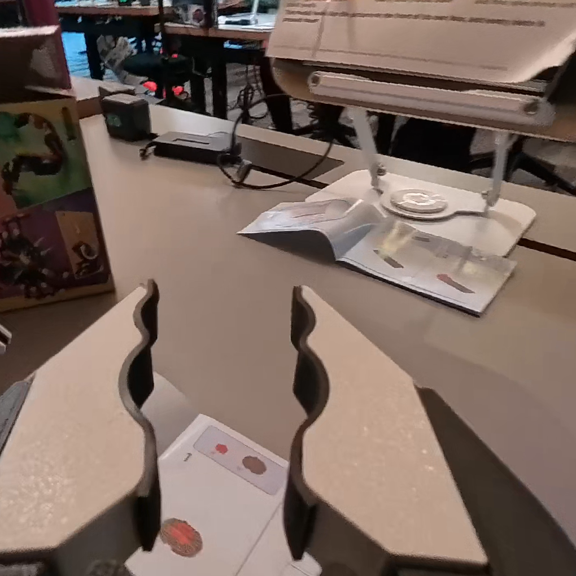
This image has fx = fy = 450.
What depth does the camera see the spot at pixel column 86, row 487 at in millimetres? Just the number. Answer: 65
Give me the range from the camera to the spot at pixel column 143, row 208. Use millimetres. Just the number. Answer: 540
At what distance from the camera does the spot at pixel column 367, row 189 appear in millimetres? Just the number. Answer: 610
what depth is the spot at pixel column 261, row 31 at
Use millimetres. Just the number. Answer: 1935
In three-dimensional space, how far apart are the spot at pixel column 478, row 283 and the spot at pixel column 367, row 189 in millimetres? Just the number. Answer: 222
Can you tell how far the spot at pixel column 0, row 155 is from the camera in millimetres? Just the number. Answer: 302
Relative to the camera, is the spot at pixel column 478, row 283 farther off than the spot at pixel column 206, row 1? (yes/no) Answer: no
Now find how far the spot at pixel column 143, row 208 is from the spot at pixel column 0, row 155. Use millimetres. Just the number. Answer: 239
